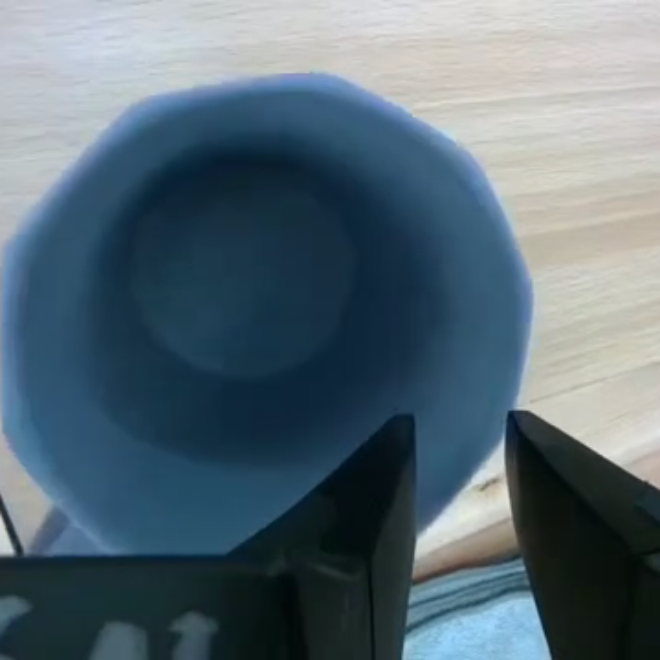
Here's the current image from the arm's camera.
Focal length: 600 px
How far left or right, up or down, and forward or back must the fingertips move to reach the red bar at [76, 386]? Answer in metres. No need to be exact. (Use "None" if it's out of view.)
None
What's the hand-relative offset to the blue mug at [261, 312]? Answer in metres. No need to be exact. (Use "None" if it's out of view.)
You'd move 0.05 m left, 0.00 m up and 0.07 m forward.
